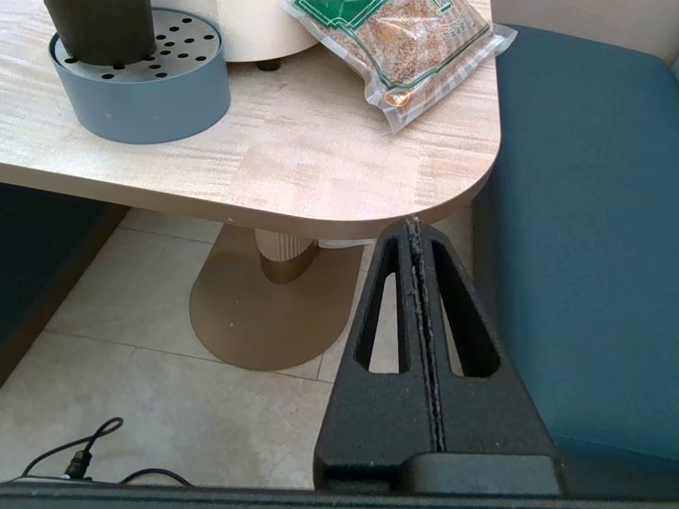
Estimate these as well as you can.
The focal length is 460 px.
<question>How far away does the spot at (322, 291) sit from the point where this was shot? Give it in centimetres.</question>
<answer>115.3 cm.</answer>
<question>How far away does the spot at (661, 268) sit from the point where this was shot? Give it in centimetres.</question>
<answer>71.7 cm.</answer>
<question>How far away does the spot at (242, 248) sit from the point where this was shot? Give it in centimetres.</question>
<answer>123.3 cm.</answer>
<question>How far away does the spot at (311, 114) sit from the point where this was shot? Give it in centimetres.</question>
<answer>39.2 cm.</answer>
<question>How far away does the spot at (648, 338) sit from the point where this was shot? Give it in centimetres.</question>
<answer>63.2 cm.</answer>
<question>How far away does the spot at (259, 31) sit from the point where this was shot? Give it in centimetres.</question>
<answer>39.5 cm.</answer>
